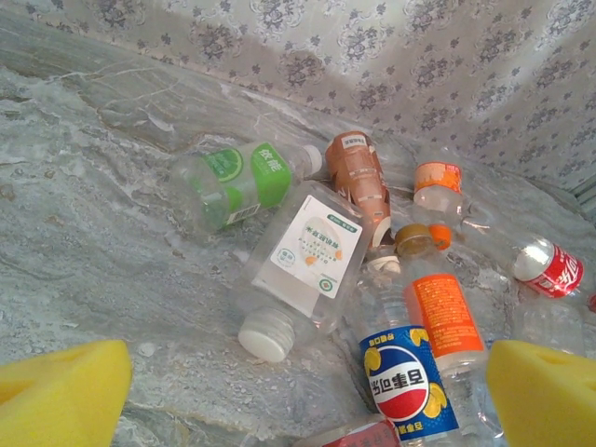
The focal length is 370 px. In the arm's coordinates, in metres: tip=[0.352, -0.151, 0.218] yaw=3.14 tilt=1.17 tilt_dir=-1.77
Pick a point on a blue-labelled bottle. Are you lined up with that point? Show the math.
Blue-labelled bottle: pixel (400, 367)
Spot straight below the gripper: below the picture
Error right in the picture ≈ 0.143 m
Error up in the picture ≈ 0.059 m
Picture right, in the arm's axes = (cos(yaw), sin(yaw)) = (cos(3.14), sin(3.14)) = (-1.000, 0.002)
Picture up, in the arm's axes = (-sin(yaw), cos(yaw)) = (-0.002, -1.000)
Move = error right × picture right + error up × picture up = 0.143 × (-1.000, 0.002) + 0.059 × (-0.002, -1.000) = (-0.143, -0.059) m
Target = tip + move = (0.352, -0.151) + (-0.143, -0.059) = (0.209, -0.210) m
Distance to move = √((-0.143)² + (-0.059)²) = 0.155 m
Lined up (within 0.02 m)? 0.155 ≥ 0.02, so no
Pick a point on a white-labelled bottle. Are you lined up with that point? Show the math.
White-labelled bottle: pixel (296, 279)
Spot straight below the gripper: below the picture
Error right in the picture ≈ 0.057 m
Error up in the picture ≈ 0.115 m
Picture right, in the arm's axes = (cos(yaw), sin(yaw)) = (cos(3.14), sin(3.14)) = (-1.000, 0.002)
Picture up, in the arm's axes = (-sin(yaw), cos(yaw)) = (-0.002, -1.000)
Move = error right × picture right + error up × picture up = 0.057 × (-1.000, 0.002) + 0.115 × (-0.002, -1.000) = (-0.057, -0.115) m
Target = tip + move = (0.352, -0.151) + (-0.057, -0.115) = (0.295, -0.266) m
Distance to move = √((-0.057)² + (-0.115)²) = 0.128 m
Lined up (within 0.02 m)? 0.128 ≥ 0.02, so no
